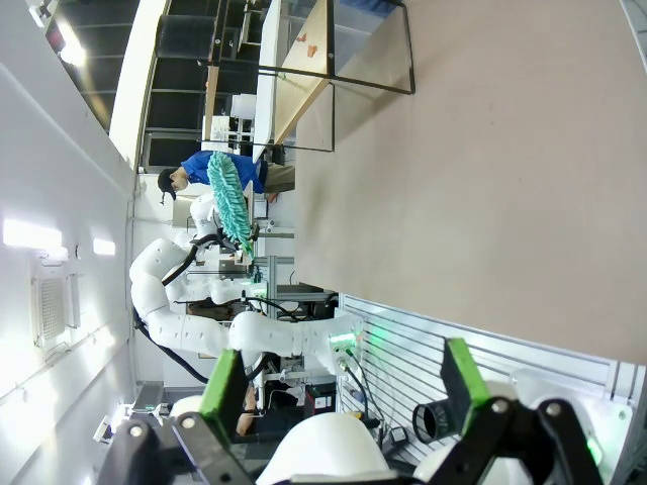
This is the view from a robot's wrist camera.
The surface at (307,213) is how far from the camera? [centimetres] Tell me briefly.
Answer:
Depth: 118 centimeters.
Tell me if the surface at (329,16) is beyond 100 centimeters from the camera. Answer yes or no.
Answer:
No.
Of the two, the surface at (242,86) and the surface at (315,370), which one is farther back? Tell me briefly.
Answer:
The farther one is the surface at (242,86).
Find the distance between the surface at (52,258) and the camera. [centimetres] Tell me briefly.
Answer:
Estimated at 250 centimeters.
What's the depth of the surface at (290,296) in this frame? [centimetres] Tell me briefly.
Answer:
The depth is 265 centimeters.
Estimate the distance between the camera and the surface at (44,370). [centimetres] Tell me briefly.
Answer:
218 centimeters from the camera.
